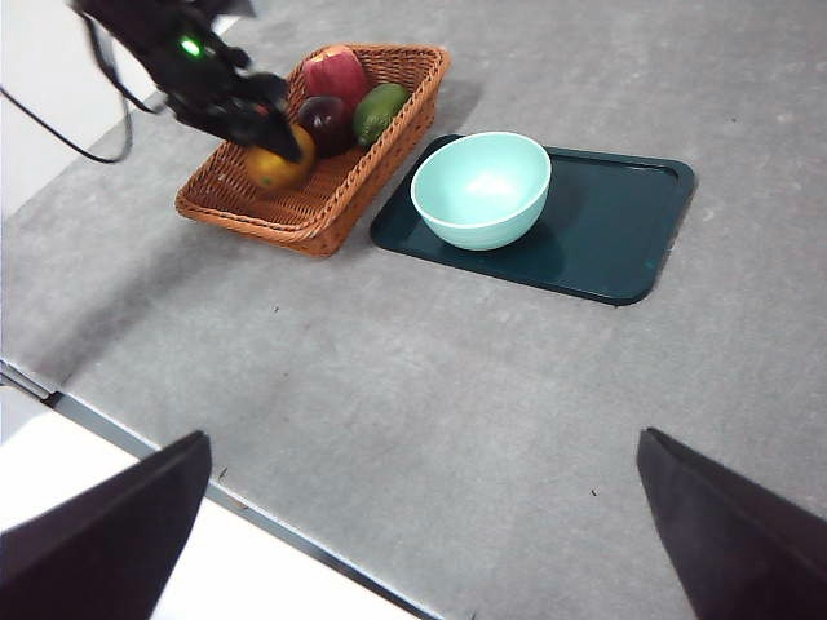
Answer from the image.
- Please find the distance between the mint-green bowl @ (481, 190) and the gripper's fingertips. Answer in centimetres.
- approximately 44.7 cm
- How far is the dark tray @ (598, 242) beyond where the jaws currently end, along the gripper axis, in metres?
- approximately 0.372 m
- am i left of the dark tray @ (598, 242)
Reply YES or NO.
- YES
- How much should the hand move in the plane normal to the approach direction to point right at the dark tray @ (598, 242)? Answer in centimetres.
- 14.7 cm right and 5.3 cm down
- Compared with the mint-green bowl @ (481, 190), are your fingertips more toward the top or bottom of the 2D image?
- bottom
